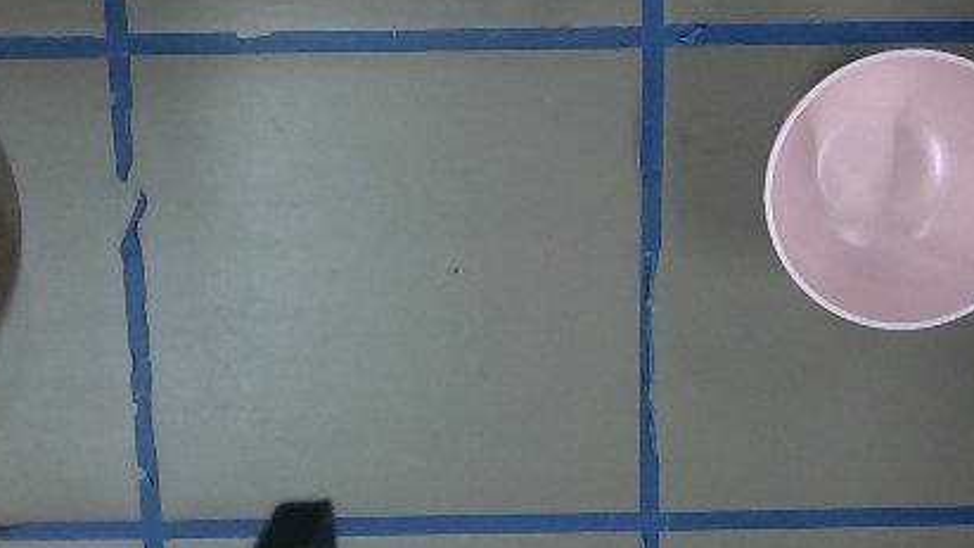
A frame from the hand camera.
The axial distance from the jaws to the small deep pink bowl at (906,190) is 35.7 centimetres.
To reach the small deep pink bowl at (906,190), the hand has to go right.
